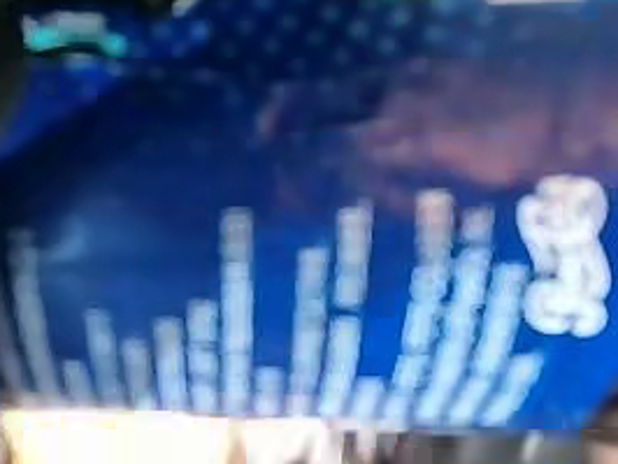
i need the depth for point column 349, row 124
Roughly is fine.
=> 0.09 meters
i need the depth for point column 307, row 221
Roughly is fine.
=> 0.09 meters
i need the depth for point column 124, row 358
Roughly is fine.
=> 0.09 meters
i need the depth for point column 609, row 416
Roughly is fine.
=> 0.11 meters
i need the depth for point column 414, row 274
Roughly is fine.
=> 0.09 meters
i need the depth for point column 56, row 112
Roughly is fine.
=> 0.08 meters
